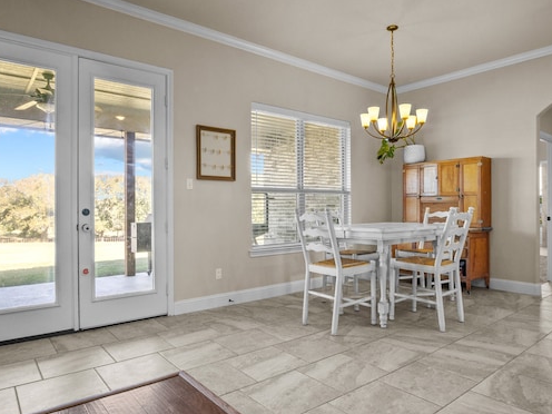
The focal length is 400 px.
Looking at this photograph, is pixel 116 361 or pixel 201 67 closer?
pixel 116 361

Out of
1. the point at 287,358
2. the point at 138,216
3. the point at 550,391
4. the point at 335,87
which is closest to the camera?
the point at 550,391

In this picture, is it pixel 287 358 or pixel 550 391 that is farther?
pixel 287 358

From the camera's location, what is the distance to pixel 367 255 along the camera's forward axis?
3.94 metres

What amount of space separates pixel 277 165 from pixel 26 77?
8.47 ft

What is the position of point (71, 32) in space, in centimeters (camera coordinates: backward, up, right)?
(-336, 142, -166)

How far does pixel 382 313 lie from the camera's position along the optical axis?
10.8 feet

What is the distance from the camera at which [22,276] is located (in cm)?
313

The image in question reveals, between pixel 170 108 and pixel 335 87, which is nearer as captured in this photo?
pixel 170 108

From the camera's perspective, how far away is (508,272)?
15.8 ft

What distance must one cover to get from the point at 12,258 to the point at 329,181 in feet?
11.8

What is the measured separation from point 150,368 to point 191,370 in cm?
27

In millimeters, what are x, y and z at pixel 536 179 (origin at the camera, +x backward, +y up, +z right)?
(-4612, 321, 3078)

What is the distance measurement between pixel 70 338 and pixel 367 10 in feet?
12.4

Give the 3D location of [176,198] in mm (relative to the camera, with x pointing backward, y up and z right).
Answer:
(-3866, 78, -949)

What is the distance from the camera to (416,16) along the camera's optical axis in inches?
147

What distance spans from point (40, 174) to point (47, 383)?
1.61 meters

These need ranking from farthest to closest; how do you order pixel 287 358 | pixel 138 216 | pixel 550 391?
pixel 138 216
pixel 287 358
pixel 550 391

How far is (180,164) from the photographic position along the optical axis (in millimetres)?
3901

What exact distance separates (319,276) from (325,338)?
2.02 meters

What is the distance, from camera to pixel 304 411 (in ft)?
6.55

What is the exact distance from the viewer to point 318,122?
16.9 ft

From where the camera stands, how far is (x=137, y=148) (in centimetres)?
367
